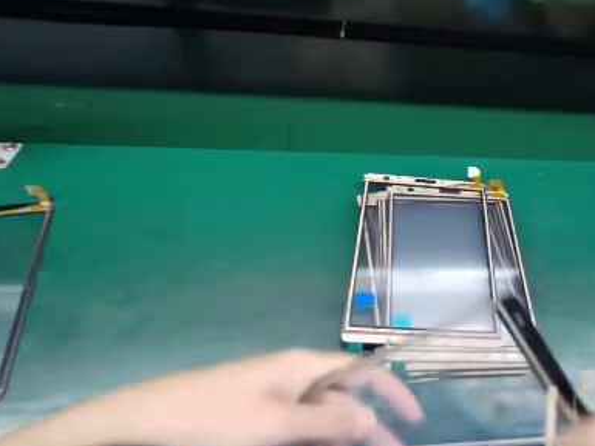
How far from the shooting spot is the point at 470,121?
0.60 metres

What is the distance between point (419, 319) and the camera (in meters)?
0.39

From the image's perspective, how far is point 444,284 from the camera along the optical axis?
40.4 centimetres

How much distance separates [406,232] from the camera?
1.444 feet

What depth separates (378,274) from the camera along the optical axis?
418 millimetres

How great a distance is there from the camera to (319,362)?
27.1 centimetres

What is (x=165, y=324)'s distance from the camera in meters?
0.43
